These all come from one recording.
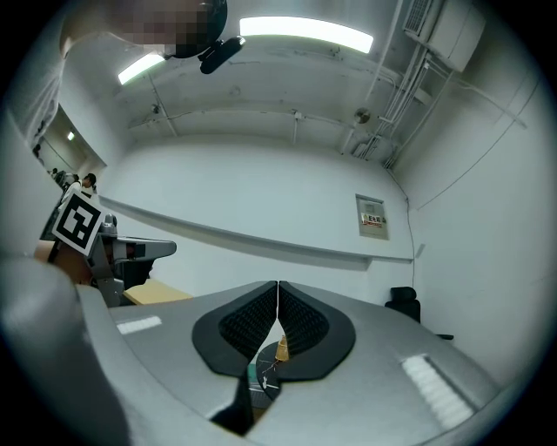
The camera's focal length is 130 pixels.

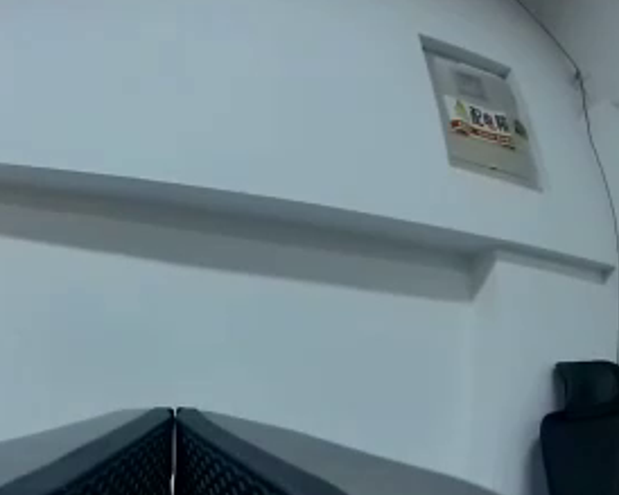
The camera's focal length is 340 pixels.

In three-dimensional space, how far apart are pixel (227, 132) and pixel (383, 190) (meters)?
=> Around 0.42 meters.
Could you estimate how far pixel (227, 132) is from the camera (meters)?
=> 0.81 meters or so.
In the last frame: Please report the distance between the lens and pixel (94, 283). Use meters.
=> I'd estimate 0.74 meters.
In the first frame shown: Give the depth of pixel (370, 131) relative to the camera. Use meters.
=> Its depth is about 1.41 meters.
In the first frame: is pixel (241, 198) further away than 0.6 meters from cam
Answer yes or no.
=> yes
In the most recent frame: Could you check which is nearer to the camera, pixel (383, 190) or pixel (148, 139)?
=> That would be pixel (148, 139).
